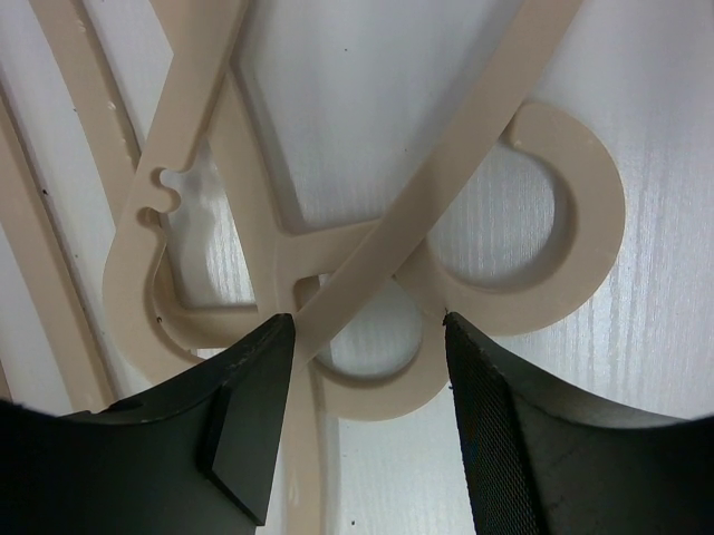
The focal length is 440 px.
* **range to the beige strip at (x=23, y=214) from gripper tips:** 145 mm
